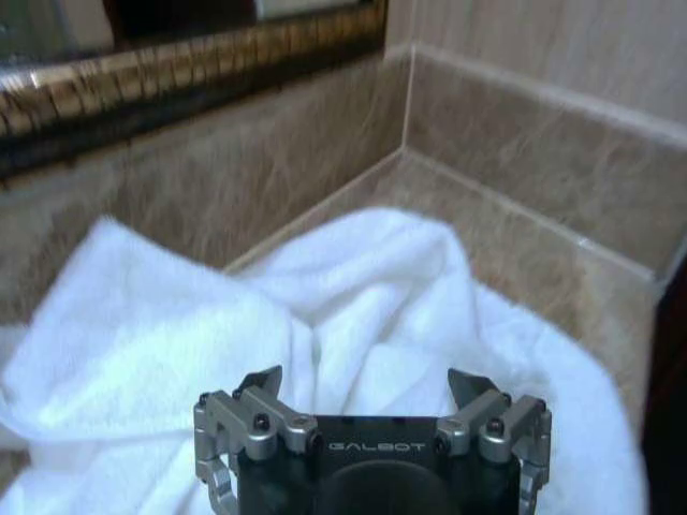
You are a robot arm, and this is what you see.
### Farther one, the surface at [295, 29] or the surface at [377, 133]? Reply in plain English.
Checking the surface at [295, 29] against the surface at [377, 133], the farther from the camera turns out to be the surface at [377, 133].

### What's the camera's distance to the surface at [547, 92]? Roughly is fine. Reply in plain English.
In camera coordinates, the surface at [547, 92] has a depth of 43 centimetres.

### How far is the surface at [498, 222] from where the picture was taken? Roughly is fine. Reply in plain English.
The camera sees the surface at [498, 222] at a depth of 48 centimetres.

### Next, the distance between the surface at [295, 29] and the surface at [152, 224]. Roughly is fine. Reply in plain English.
The straight-line distance between the surface at [295, 29] and the surface at [152, 224] is 18 centimetres.

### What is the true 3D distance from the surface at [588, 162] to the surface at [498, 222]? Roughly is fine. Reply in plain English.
The direct distance between the surface at [588, 162] and the surface at [498, 222] works out to 11 centimetres.

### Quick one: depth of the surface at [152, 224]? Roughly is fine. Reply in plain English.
From where the picture was taken, the surface at [152, 224] is about 29 centimetres away.

